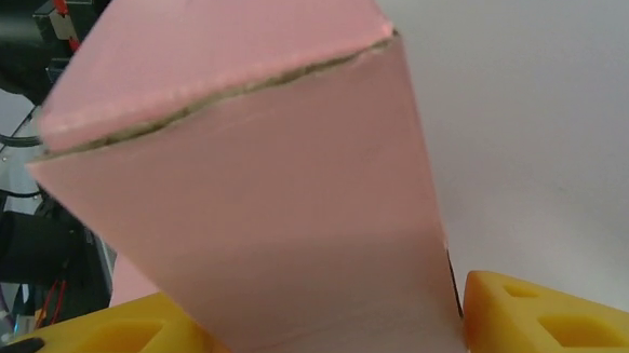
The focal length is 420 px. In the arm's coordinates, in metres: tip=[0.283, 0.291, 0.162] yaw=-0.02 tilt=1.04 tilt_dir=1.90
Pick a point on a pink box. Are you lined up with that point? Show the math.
Pink box: at (231, 134)
Going straight down, the gripper lands at: (352, 294)
Offset right in the picture ~ 0.017 m, after correcting for the viewing angle (in raw pixels, the point is left of the landing spot)
Offset up in the picture ~ 0.009 m
Picture right, in the arm's axes = (cos(yaw), sin(yaw)) = (cos(-0.02), sin(-0.02)) = (1.000, -0.020)
Picture up, in the arm's axes = (-sin(yaw), cos(yaw)) = (0.020, 1.000)
Move = offset right * picture right + offset up * picture up = 0.017 * (1.000, -0.020) + 0.009 * (0.020, 1.000) = (0.017, 0.009) m
Goal = tip + move = (0.283, 0.291) + (0.017, 0.009) = (0.300, 0.300) m
Distance to move = sqrt(0.017**2 + 0.009**2) = 0.019 m
Lined up (within 0.02 m)? 0.019 < 0.02, so yes
